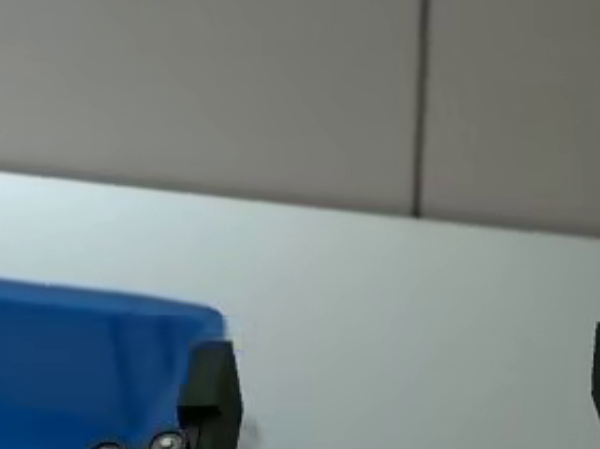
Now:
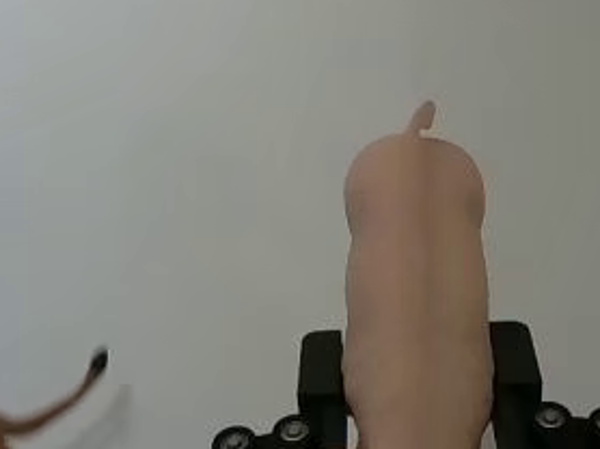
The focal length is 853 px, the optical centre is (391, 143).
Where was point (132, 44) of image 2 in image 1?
[419, 345]
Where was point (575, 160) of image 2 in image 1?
out of view
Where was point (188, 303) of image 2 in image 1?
out of view
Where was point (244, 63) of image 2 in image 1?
[498, 366]
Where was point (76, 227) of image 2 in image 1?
out of view
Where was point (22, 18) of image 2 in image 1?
[345, 319]
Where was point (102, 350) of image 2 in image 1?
out of view
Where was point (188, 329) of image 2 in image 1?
out of view
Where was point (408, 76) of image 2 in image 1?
out of view
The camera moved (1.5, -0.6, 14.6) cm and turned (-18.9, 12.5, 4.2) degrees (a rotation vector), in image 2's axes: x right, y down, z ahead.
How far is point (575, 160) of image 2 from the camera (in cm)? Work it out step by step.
In image 1: out of view, so can't triangulate
Depth by eye ≈ 30.5 cm
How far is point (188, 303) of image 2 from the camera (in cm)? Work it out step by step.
In image 1: out of view, so can't triangulate
Depth by eye ≈ 25.3 cm
